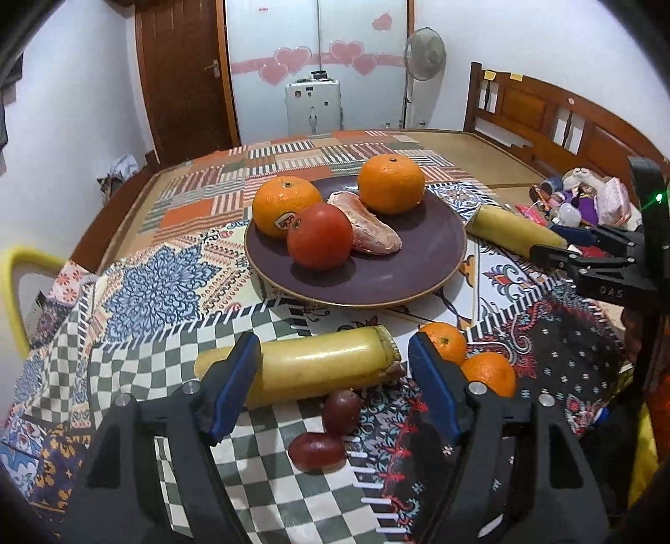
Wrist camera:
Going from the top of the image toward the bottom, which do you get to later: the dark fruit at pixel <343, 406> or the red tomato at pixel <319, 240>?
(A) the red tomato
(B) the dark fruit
(B) the dark fruit
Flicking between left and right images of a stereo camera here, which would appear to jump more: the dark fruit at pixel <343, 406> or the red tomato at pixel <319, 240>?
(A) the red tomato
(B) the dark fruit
(B) the dark fruit
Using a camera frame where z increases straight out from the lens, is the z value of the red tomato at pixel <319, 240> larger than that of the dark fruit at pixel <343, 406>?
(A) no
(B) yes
(B) yes
